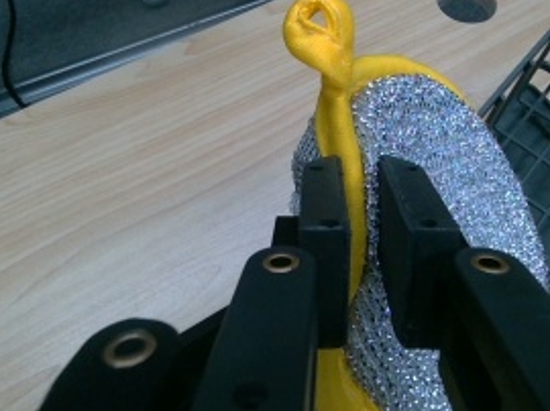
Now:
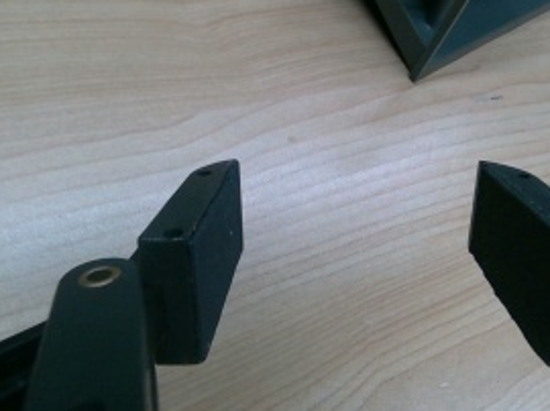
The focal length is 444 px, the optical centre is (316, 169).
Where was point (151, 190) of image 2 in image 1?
out of view
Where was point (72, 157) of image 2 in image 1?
out of view
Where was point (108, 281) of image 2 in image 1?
on the gripper
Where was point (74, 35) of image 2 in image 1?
out of view
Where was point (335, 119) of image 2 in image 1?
out of view
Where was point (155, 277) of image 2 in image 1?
on the gripper
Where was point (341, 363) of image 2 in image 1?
out of view
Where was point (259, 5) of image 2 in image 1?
out of view
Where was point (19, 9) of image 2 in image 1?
out of view
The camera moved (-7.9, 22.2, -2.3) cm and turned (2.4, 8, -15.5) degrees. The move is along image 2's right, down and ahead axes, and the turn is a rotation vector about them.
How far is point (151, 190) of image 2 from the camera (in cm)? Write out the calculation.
Match in image 1: out of view, so can't triangulate
Estimated depth ≈ 16.3 cm
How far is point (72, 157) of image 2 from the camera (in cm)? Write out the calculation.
Match in image 1: out of view, so can't triangulate
Estimated depth ≈ 16.0 cm
